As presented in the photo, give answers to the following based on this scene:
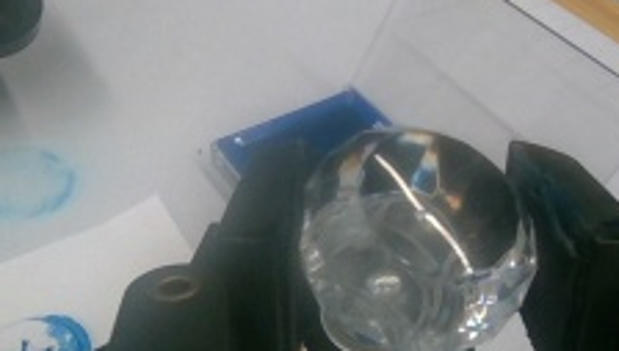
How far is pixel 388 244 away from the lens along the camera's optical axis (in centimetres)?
8.8

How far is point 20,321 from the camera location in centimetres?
23.6

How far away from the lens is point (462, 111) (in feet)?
0.93

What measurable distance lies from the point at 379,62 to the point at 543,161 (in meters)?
0.23

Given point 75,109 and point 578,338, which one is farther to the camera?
point 75,109

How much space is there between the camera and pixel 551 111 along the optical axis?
0.828 feet

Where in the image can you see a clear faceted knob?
(415, 239)

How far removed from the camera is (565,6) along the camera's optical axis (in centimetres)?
48.2

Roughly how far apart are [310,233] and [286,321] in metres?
0.01

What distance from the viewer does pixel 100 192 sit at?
283 mm

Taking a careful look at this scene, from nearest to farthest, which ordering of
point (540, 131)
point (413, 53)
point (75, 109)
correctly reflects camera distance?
point (540, 131), point (413, 53), point (75, 109)

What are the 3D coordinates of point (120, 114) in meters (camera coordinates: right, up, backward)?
(-0.097, 0.031, -0.319)

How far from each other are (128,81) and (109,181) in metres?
0.07

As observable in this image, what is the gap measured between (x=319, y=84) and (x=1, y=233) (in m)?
0.18

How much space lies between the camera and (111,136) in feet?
1.01

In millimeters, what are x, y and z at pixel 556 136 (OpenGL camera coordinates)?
(108, 17, -252)

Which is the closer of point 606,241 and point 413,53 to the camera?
point 606,241

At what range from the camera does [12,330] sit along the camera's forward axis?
0.23 meters
